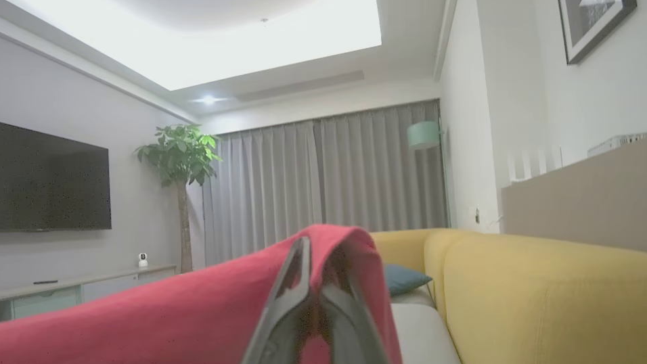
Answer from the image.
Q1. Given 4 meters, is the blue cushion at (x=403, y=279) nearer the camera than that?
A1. Yes.

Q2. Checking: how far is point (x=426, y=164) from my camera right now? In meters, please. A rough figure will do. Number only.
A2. 3.80

